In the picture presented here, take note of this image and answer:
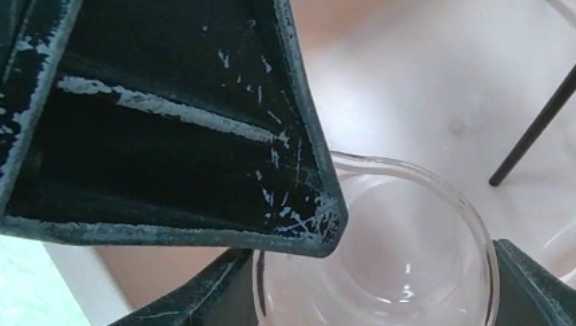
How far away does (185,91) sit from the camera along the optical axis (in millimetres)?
107

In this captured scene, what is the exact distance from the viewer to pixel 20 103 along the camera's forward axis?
0.270 ft

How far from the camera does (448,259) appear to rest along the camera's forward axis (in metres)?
0.139

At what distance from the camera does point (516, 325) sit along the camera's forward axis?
10.3 cm

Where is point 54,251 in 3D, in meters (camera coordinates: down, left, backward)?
(0.024, 0.061, -0.163)

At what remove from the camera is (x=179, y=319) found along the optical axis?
0.309ft

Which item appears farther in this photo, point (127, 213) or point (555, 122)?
point (555, 122)

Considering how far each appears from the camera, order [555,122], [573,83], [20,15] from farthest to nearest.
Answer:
[555,122]
[573,83]
[20,15]

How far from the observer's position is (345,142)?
30.2 centimetres

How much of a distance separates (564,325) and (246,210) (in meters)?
0.067

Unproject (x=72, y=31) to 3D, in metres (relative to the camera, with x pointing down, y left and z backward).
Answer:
(-0.019, 0.031, -0.093)

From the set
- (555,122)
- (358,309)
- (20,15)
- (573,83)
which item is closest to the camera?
(20,15)

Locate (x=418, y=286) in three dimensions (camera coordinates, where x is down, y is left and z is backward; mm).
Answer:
(31, -32, -139)

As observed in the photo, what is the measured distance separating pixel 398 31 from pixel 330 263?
200 millimetres

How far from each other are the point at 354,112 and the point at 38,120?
22.6 centimetres

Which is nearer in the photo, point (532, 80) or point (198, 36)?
point (198, 36)

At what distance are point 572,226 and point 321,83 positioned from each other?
0.487ft

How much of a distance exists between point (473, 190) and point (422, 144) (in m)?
0.035

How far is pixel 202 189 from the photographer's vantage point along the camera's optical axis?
0.115 meters

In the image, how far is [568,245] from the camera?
259 mm

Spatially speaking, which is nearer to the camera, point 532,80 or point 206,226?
point 206,226

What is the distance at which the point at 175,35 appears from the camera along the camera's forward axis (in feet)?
0.338

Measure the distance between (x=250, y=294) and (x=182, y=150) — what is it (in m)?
0.038
